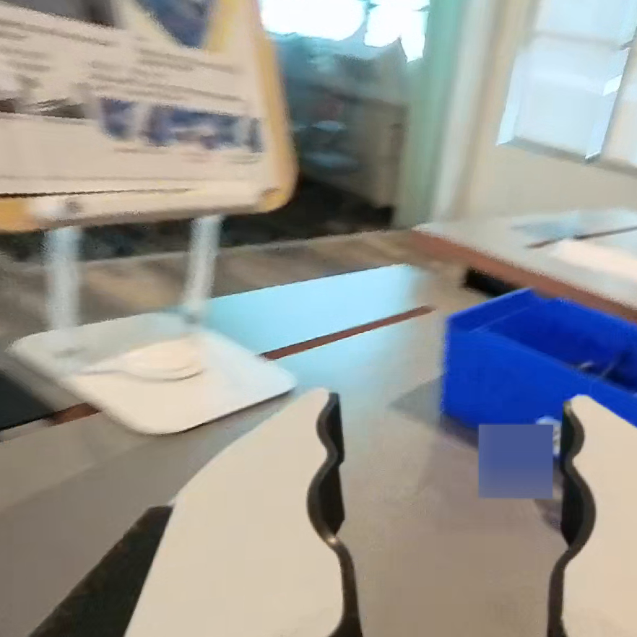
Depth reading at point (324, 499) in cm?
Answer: 9.4
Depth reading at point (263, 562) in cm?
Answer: 7.9
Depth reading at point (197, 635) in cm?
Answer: 6.9
